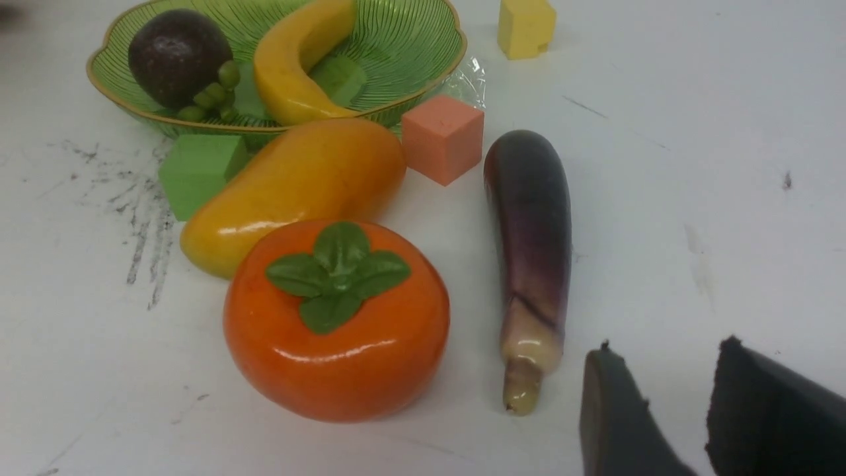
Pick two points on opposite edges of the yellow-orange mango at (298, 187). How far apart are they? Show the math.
Real span ≈ 12.0 cm
Endpoints: (181, 236), (400, 145)
Span in pixels = sqrt((400 - 181)^2 + (236 - 145)^2) = 237 px
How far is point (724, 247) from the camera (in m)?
0.32
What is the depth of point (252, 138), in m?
0.34
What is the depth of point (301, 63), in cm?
43.1
